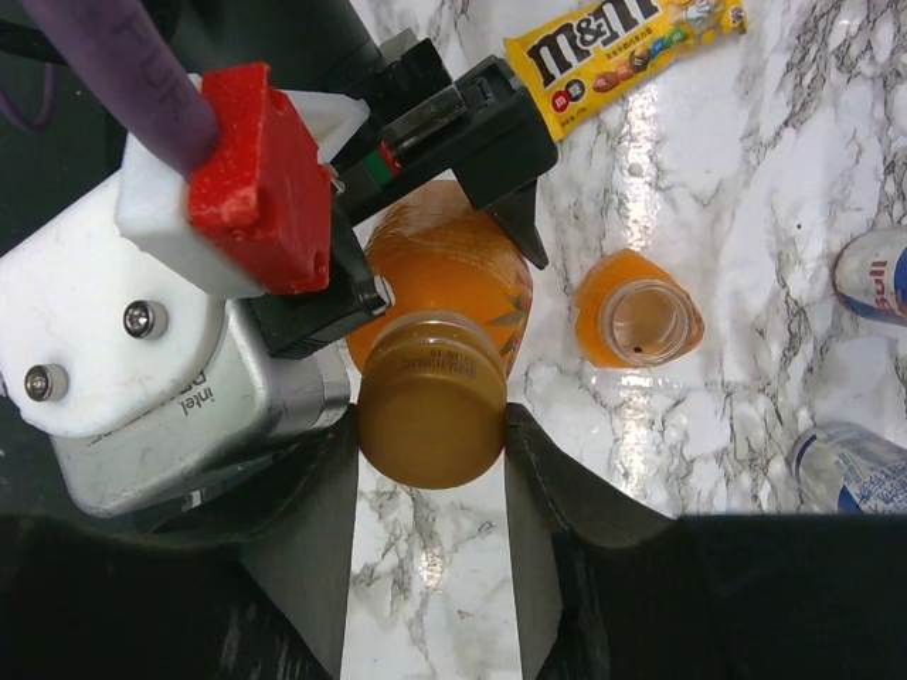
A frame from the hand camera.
### Which side of the bottle near (638, 319), right or left from the camera's view, is nearer to the orange-gold cap near (432, 395) for a hand to reach in?
left

### Suppose the orange-gold cap near (432, 395) was accidentally set down in the bottle near (638, 319)'s spot. To return it, should it go left or right in this view?
left

### Compared with the orange-gold cap near (432, 395), does the bottle near (638, 319) need the focus ring turned more toward infinity?
yes

